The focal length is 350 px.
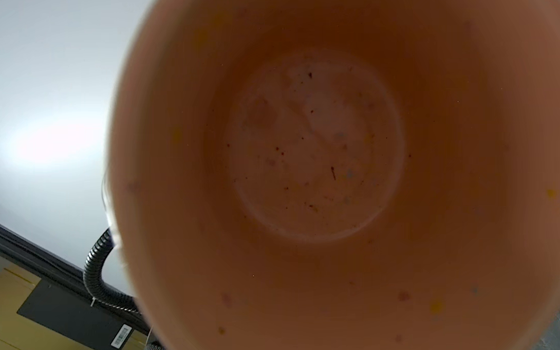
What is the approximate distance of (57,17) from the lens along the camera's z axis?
594 mm

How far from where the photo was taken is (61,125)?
0.66m

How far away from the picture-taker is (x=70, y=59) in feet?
2.01

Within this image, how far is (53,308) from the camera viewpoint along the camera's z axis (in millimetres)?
884

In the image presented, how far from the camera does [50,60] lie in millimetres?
622

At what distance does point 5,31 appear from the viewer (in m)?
0.62

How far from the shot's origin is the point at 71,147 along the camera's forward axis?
670 mm

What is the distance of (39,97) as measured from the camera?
0.65 meters

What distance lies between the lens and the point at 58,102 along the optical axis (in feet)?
2.12
